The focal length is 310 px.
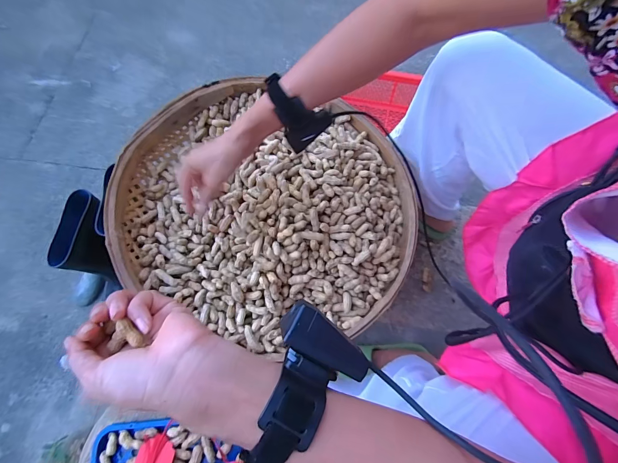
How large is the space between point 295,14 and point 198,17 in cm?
42.3

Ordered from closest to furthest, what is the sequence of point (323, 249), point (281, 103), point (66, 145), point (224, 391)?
point (224, 391) < point (281, 103) < point (323, 249) < point (66, 145)

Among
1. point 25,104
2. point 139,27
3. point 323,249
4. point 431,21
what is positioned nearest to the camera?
point 431,21

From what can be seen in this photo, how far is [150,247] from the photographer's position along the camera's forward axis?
543mm

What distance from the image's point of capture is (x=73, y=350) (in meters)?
0.24

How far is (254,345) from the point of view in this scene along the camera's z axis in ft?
1.61

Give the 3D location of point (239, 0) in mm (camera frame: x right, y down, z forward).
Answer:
(-288, -952, 1294)

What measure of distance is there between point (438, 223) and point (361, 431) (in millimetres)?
626

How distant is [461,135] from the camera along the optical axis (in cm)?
43.1

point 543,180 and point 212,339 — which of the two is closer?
point 212,339

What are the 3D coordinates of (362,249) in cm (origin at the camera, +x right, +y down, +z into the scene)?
(8.9, 3.1, 52.2)

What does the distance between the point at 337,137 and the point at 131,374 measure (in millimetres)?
494

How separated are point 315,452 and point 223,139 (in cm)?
35.3

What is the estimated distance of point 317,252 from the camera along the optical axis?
0.52 metres

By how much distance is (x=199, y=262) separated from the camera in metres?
0.55

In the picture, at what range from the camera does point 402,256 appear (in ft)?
1.84

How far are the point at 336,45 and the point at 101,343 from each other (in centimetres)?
35.5

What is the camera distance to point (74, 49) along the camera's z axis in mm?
1316

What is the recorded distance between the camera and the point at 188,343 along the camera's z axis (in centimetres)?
21.0

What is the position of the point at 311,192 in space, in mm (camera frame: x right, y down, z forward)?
(4, -68, 549)

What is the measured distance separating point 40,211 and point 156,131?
0.75 metres

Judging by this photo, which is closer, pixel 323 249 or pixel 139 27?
pixel 323 249

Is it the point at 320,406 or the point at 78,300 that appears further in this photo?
the point at 78,300
